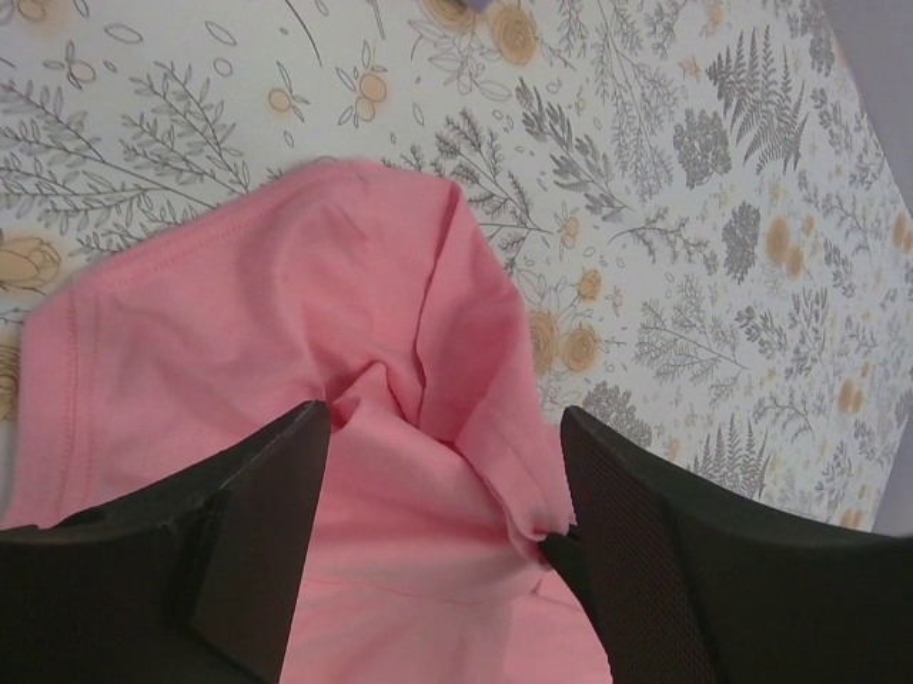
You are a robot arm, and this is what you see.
How far is the pink cloth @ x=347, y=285 in front of your fingers, counting only the gripper's forward direction? 9.3 cm
For the pink cloth, what's the left/right correction for the gripper? Left: 4.1 cm
